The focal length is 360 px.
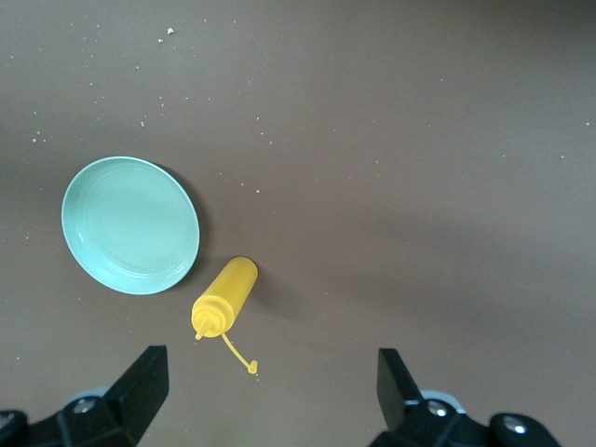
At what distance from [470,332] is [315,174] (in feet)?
1.05

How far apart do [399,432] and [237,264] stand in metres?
0.41

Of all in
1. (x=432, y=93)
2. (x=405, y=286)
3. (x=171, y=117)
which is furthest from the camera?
(x=405, y=286)

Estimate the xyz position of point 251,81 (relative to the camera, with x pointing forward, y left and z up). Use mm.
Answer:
(456, 61, 182)

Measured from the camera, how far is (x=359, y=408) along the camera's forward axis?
1.861 feet

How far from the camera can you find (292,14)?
0.43m

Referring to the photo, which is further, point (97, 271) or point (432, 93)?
point (97, 271)

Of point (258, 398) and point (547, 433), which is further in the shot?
point (258, 398)

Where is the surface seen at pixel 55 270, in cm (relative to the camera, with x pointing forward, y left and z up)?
(55.2, 37.8, -7.0)

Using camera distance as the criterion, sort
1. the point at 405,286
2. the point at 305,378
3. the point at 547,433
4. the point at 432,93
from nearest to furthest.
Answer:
the point at 547,433 < the point at 432,93 < the point at 405,286 < the point at 305,378

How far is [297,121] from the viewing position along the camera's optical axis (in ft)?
1.52

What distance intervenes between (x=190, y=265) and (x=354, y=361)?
11.14 inches

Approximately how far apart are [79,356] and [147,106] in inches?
16.63

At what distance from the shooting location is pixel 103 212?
20.17 inches

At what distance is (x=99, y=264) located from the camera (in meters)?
0.53

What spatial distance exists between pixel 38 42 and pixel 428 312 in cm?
64.0

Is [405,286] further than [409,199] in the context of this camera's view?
Yes

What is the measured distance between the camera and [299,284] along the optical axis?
1.709 feet

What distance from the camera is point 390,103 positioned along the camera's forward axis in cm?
44.9

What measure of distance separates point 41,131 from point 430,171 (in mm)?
533

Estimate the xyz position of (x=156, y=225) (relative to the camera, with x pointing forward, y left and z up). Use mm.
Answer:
(513, 205, -1)

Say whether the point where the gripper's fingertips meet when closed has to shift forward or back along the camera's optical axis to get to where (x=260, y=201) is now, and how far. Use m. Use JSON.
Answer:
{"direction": "forward", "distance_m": 0.331}

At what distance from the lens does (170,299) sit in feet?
1.79

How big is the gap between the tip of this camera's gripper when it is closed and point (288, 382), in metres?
0.44

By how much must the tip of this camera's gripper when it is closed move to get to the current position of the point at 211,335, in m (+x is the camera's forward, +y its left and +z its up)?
(0.223, 0.084, -0.059)

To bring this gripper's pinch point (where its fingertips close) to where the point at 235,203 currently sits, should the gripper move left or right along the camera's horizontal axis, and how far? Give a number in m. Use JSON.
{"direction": "left", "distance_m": 0.079}

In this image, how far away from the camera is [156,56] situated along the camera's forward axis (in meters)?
0.46
